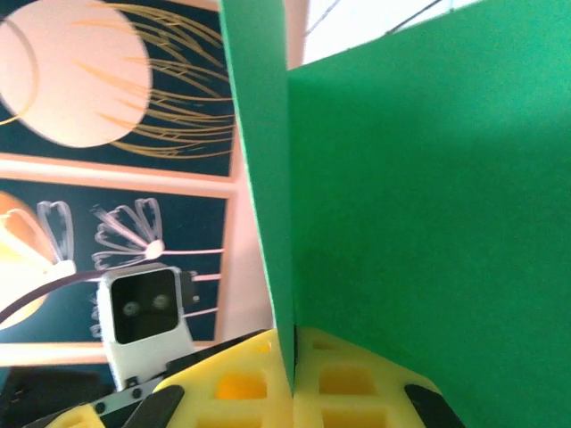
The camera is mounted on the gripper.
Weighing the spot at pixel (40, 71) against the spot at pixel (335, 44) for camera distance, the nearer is the spot at pixel (335, 44).
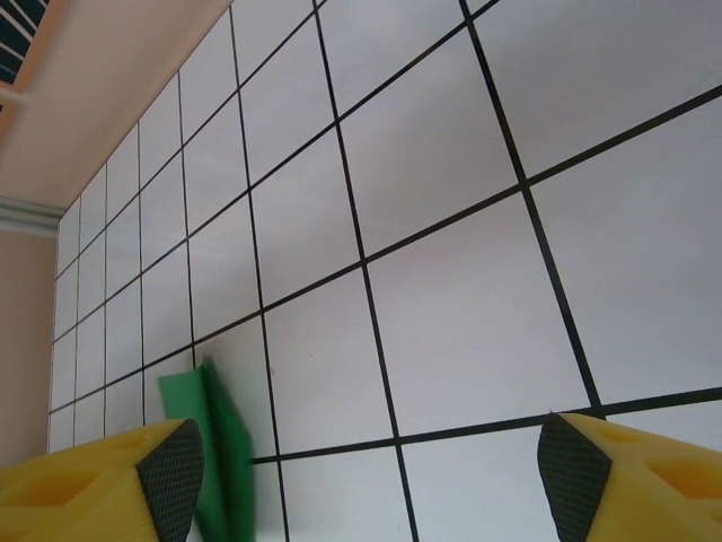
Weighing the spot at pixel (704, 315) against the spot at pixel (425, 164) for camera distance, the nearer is the spot at pixel (704, 315).
